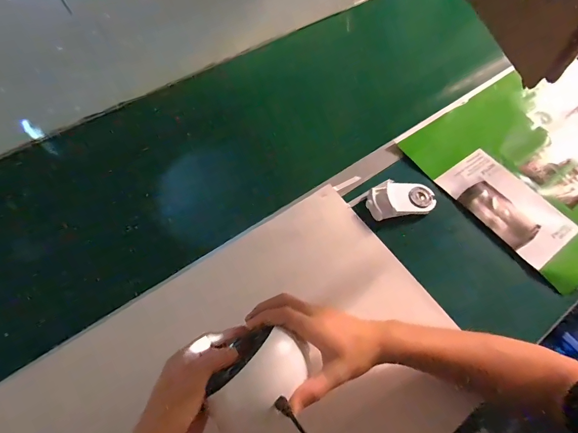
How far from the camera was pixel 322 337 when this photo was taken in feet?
1.231

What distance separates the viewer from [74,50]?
66.1 cm

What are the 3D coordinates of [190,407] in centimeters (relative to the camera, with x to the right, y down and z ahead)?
(-8.9, 17.8, 34.1)

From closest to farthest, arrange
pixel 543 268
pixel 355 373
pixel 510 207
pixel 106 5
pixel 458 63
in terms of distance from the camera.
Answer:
pixel 355 373, pixel 543 268, pixel 510 207, pixel 106 5, pixel 458 63

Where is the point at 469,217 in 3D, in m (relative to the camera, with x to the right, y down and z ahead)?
(0.302, 0.002, 0.542)

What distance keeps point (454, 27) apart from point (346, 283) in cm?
60.4

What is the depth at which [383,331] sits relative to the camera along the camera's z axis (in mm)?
406

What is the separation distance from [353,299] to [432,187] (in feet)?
0.766

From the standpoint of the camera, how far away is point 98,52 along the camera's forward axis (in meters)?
0.676

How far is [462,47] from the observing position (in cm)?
71.5

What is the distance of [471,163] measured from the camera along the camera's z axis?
602mm

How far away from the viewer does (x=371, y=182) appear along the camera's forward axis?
1.954 feet

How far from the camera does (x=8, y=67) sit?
2.114 ft

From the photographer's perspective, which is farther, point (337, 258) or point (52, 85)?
point (52, 85)

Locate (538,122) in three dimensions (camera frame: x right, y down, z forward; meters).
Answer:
(0.502, -0.189, 0.632)

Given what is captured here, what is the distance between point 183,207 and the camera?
0.887m

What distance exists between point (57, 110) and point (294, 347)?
0.651 meters

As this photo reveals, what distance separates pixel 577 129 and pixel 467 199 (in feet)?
1.046

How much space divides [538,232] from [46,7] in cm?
86.7

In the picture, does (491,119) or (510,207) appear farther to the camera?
(491,119)

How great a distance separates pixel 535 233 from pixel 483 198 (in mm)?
96

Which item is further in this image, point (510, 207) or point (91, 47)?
point (91, 47)

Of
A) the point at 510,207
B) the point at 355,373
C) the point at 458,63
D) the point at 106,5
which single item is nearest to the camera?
the point at 355,373
